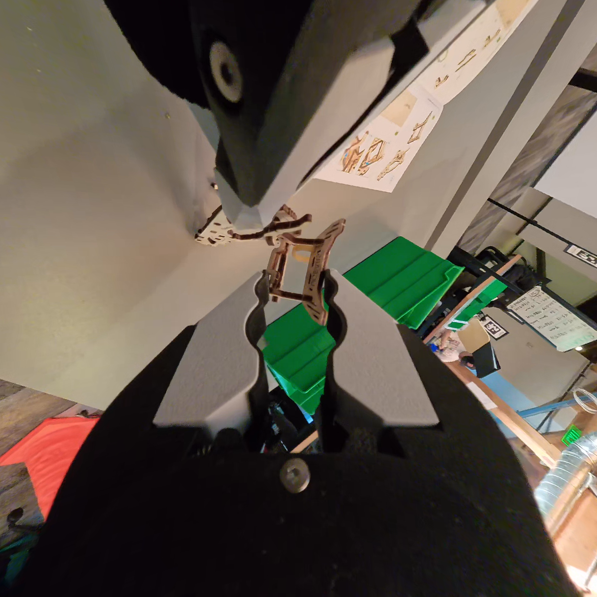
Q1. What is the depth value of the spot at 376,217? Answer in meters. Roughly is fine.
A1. 0.32 meters

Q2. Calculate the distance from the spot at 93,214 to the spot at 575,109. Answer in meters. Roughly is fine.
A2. 4.30 meters

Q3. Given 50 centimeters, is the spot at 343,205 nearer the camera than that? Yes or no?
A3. yes

